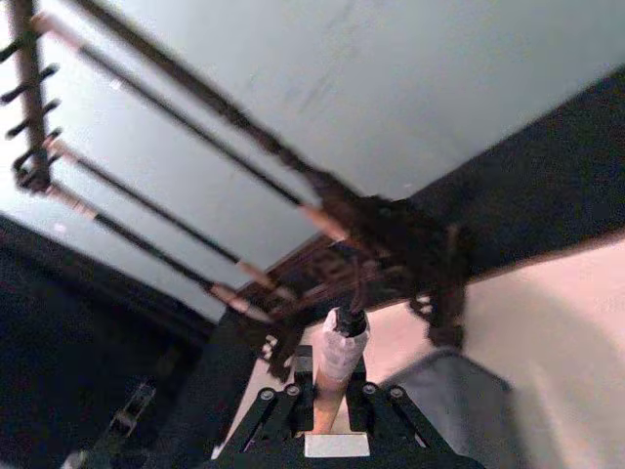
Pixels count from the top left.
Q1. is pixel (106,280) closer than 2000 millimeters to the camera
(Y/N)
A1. Y

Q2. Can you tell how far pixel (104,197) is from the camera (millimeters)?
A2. 737 millimeters

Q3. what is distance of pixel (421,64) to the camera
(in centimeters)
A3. 33.0 centimeters

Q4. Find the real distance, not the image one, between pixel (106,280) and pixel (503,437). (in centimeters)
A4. 105.4 centimeters

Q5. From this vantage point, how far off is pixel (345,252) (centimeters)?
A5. 29.8 centimeters

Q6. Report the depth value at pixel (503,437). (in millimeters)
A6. 176 millimeters

